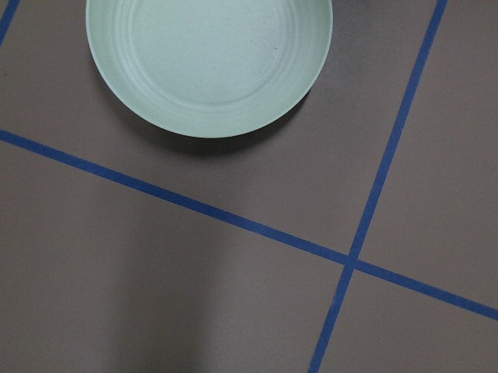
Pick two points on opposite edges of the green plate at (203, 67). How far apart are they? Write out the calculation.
Physical span ≈ 20.3 cm
Edges: (98, 68), (320, 68)
Span in the image = 320 − 98 = 222 px
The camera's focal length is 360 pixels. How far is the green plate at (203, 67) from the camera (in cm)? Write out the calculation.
Distance from the camera = focal length × physical span ÷ span in the image = 360 × 20.3 ÷ 222 = 32.9 cm
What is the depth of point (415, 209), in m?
0.362
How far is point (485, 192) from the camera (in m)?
0.365
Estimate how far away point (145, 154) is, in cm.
35.6
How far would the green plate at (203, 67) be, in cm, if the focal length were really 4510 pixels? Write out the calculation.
Distance from the camera = focal length × physical span ÷ span in the image = 4510 × 20.3 ÷ 222 = 412.4 cm
